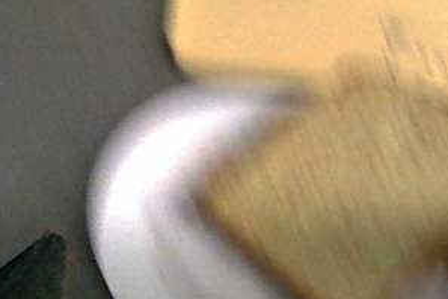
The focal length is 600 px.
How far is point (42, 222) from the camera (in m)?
0.346
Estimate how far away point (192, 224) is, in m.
0.360
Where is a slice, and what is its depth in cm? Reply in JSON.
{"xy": [376, 184], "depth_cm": 32.1}
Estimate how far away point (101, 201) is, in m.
0.335
